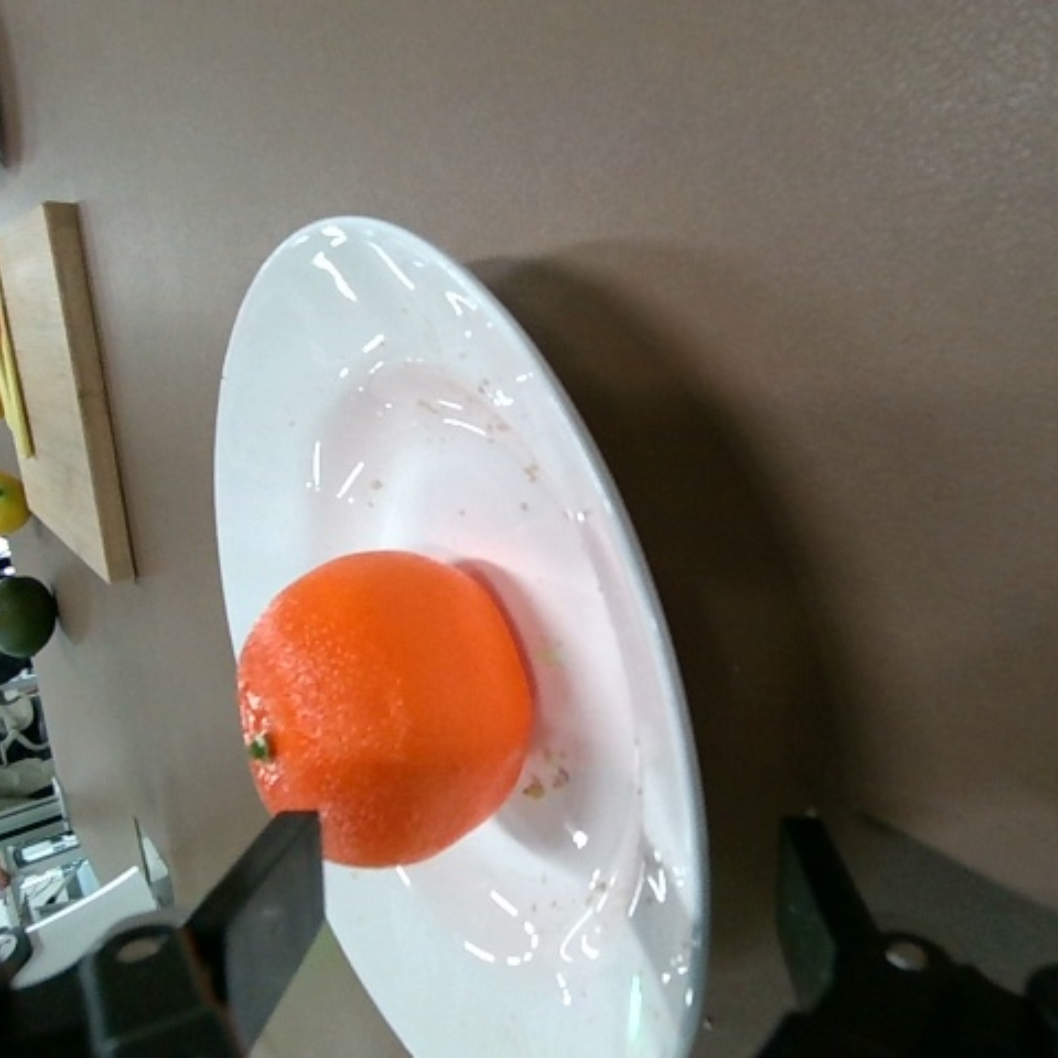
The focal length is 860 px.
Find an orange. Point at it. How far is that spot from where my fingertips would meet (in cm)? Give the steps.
Where the fingertips would meet: pixel (555, 843), depth ≈ 16.4 cm
Orange: pixel (382, 677), depth ≈ 18.3 cm
Forward = object depth - fingertip depth = 18.3 - 16.4 = 1.9 cm
Right of the fingertips ≈ -3.8 cm
Down from the fingertips ≈ -2.9 cm
Distance = √(forward² + right² + down²) = √(1.9² + (-3.8)² + (-2.9)²) = 5.1 cm
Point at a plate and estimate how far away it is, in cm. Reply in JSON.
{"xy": [393, 417], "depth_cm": 22.8}
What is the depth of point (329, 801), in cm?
18.2
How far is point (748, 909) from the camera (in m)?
0.178
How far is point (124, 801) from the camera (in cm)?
79.6
